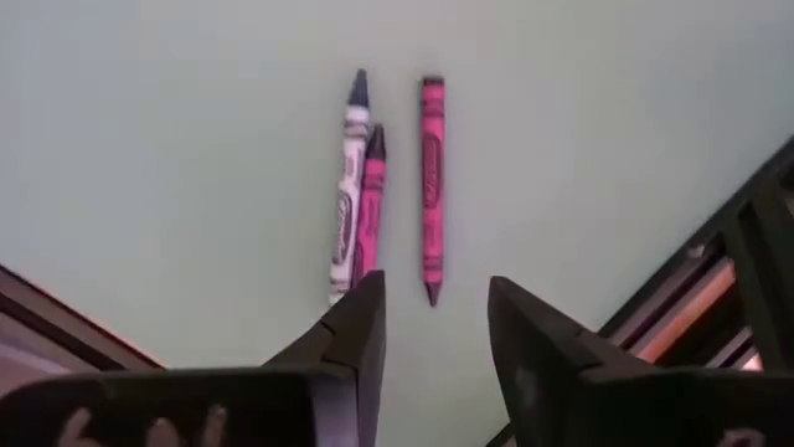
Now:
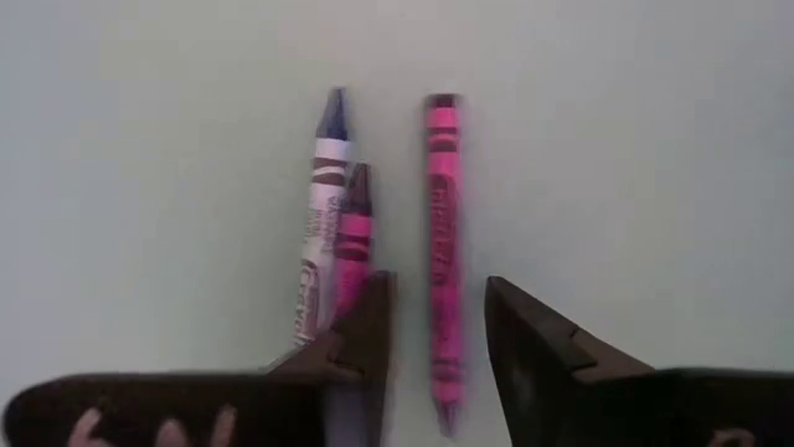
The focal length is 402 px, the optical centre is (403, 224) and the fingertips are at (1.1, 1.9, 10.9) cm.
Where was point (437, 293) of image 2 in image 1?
[427, 213]
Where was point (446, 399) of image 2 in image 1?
[430, 281]
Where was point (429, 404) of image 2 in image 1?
[419, 284]
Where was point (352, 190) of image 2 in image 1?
[373, 144]
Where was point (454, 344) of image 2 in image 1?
[437, 246]
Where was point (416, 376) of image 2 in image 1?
[409, 265]
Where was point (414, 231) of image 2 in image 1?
[412, 168]
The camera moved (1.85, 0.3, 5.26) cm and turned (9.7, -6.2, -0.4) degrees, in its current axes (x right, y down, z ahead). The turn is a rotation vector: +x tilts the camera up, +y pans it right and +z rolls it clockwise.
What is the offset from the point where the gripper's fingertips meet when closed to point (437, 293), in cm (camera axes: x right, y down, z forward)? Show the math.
Same point in image 1: (427, 213)
Lens distortion: small
With the camera's turn undone = (427, 213) rotated by (-9.7, 6.2, 0.4) degrees = (472, 282)
Shift in x = 472 - 437 = 35 px
Pixels from centre = 472 - 403 = 69 px
Depth = (focal length * move right - pixels from centre * move ahead) / shift = (402 * 1.85 - 69 * 5.26) / 35 = (743.7 - 362.94) / 35 = 380.76 / 35 = 10.9 cm
Right of the camera = (x - centre x) * depth / focal length = (437 - 403) * 10.9 / 402 = 0.9 cm
Down from the camera = (y - centre y) * depth / focal length = (293 - 224) * 10.9 / 402 = 1.9 cm
Offset = (right, down, depth) - fingertips = (0.9, 1.9, 10.9) - (1.1, 1.9, 10.9) = (-0.2, 0.0, 0.0) cm
Between the fingers? yes
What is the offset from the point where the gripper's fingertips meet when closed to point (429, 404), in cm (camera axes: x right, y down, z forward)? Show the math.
Same point in image 1: (419, 284)
Lens distortion: small
With the camera's turn undone = (419, 284) rotated by (-9.7, 6.2, 0.4) degrees = (464, 357)
Shift in y = 357 - 404 = -47 px
Pixels from centre = 357 - 224 = 133 px
Depth = (focal length * move down - pixels from centre * move ahead) / shift = (402 * 0.3 - 133 * 5.26) / (-47) = (120.6 - 699.58) / (-47) = -578.98 / (-47) = 12.3 cm
Right of the camera = (x - centre x) * depth / focal length = (429 - 403) * 12.3 / 402 = 0.8 cm
Down from the camera = (y - centre y) * depth / focal length = (404 - 224) * 12.3 / 402 = 5.5 cm
Offset = (right, down, depth) - fingertips = (0.8, 5.5, 12.3) - (1.1, 1.9, 10.9) = (-0.3, 3.6, 1.4) cm
Between the fingers? no
